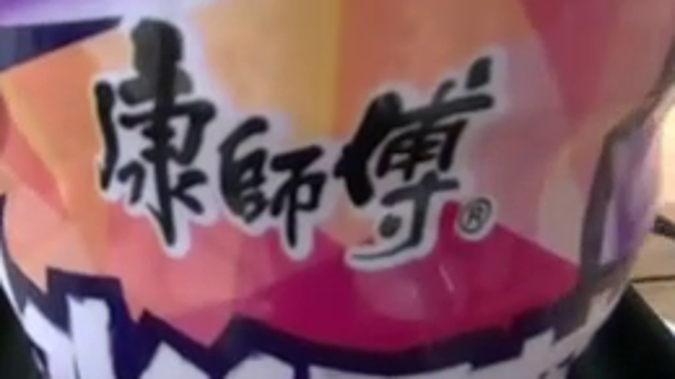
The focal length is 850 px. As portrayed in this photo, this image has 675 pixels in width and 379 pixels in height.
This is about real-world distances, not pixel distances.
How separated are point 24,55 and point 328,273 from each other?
25 millimetres

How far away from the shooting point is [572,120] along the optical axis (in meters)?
0.06

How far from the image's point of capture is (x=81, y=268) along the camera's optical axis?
60 mm

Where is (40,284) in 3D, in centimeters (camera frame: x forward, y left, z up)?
(6.3, 2.3, -0.7)

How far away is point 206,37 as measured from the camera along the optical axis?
0.05 meters

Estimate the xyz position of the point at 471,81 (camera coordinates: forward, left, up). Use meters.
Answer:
(0.054, -0.008, 0.007)

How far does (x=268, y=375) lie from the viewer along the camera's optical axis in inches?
2.46

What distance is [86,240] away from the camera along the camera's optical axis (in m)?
0.06

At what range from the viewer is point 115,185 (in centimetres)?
5.6

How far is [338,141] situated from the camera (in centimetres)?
5.4

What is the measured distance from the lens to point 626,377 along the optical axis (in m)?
0.09

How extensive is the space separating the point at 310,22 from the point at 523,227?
0.072 feet

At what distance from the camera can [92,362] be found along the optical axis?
6.4 cm

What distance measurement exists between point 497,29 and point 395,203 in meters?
0.01

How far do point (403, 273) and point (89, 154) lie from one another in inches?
0.91

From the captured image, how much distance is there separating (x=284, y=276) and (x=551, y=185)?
19mm

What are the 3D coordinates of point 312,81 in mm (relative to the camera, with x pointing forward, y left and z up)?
(52, 2, 7)
